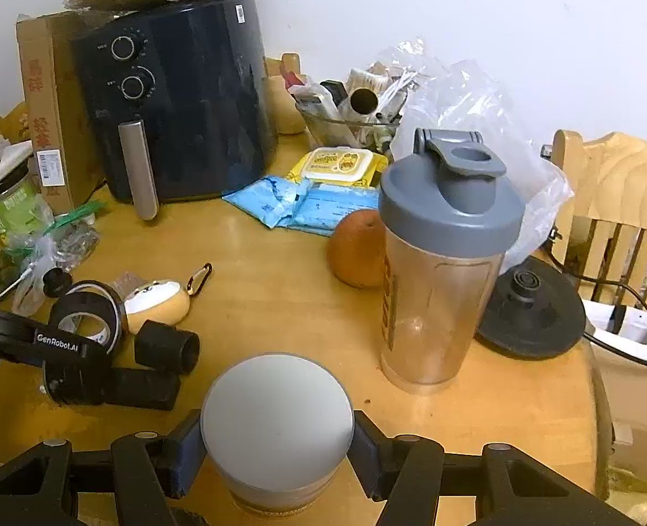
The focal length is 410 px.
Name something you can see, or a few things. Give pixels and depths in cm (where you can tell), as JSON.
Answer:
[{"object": "clear shaker bottle", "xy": [444, 278]}, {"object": "dark air fryer", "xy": [183, 100], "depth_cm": 48.2}, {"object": "round orange fruit", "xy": [358, 256], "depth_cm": 40.0}, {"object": "white-lidded jar", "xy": [278, 423], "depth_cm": 11.7}]

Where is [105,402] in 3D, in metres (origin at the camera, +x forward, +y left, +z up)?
(0.318, 0.192, -0.120)

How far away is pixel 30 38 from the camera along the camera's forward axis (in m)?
0.397

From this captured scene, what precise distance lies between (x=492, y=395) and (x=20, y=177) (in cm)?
66.7

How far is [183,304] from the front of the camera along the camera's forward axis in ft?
1.262

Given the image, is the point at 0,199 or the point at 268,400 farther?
the point at 0,199

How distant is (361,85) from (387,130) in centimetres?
12.3

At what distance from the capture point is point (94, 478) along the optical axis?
0.249 ft

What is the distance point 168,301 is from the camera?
37.1 centimetres

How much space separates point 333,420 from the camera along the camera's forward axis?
0.392 feet

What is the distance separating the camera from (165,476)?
0.282ft

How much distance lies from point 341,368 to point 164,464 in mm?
274

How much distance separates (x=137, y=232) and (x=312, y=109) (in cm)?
29.8

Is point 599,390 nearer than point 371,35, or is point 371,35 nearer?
point 599,390

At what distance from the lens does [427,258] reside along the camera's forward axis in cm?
23.9

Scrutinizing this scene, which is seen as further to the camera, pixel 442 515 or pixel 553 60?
pixel 553 60

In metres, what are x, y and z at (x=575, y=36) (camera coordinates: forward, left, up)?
(0.671, -0.544, 0.497)

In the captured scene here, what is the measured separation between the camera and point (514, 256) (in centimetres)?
36.0
